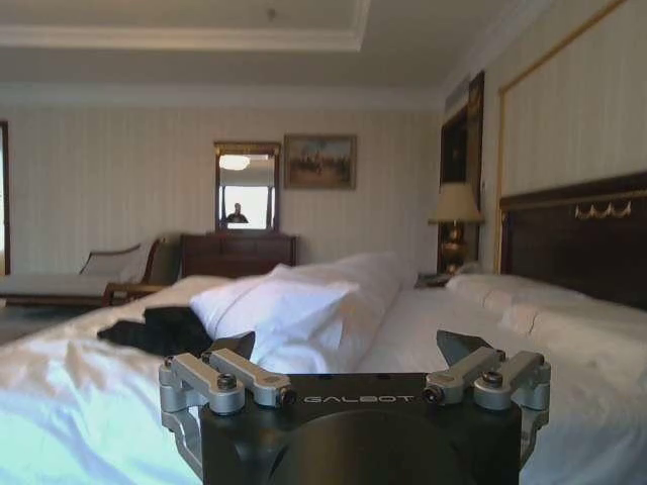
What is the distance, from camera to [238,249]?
3.983 meters

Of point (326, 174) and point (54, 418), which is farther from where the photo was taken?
point (326, 174)

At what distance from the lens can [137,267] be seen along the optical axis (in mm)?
3897

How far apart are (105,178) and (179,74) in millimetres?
1445

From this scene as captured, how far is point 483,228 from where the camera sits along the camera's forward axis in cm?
315.1

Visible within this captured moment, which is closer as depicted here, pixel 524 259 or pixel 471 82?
pixel 524 259

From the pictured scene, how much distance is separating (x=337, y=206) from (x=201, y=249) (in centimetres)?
151.4

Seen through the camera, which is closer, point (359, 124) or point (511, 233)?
point (511, 233)

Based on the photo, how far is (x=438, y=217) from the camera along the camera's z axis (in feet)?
10.169

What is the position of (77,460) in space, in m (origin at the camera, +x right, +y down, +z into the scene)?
(-0.482, 0.415, 0.770)

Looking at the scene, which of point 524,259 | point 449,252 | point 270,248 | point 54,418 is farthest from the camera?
point 270,248

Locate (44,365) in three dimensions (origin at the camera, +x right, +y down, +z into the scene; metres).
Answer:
(-0.665, 0.280, 0.938)

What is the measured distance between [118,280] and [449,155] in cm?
362.2

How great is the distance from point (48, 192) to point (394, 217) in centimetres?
387.5

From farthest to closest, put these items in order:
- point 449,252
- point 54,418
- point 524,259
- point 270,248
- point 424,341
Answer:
1. point 270,248
2. point 449,252
3. point 524,259
4. point 424,341
5. point 54,418

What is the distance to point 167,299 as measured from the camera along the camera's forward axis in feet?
5.959

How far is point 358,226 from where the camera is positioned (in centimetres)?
443.8

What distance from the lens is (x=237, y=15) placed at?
10.180 ft

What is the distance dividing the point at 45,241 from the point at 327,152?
330.4 cm

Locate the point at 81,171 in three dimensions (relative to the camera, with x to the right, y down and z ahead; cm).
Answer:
(-270.5, -85.0, 439.7)

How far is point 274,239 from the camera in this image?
3980 mm

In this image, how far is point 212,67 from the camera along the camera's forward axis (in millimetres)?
3788

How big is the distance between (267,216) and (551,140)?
9.555 ft
